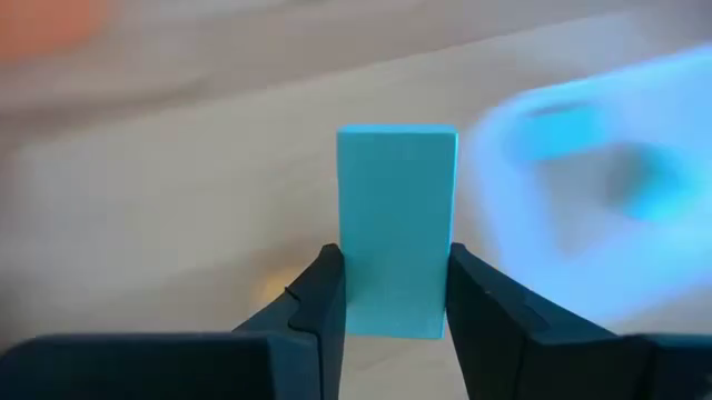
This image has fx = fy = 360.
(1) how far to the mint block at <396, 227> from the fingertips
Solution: 2.0 cm
